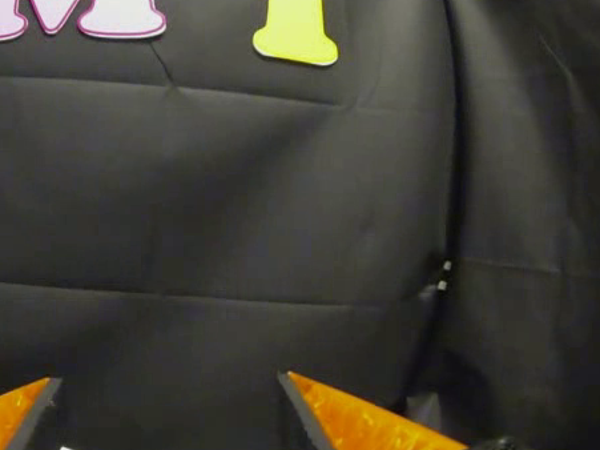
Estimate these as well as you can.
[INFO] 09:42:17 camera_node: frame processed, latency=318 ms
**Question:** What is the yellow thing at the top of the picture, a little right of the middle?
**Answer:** It is the lower part of a yellow cut-out letter.

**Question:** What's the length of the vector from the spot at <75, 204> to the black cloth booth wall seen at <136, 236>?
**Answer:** around 11.4 cm

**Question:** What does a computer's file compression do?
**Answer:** It encodes data so that it takes up less storage space.

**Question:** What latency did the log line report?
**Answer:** The reported latency was 318 ms.

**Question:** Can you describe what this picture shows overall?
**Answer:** A creased black sheet fills most of the view, with parts of colourful cut-out letters along the top edge. Two pointed orange pieces with dark edges stick up from the bottom, and they are probably the gripper's fingers.

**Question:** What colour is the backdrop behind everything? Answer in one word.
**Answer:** Black

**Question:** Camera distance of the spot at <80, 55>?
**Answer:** around 59.9 cm

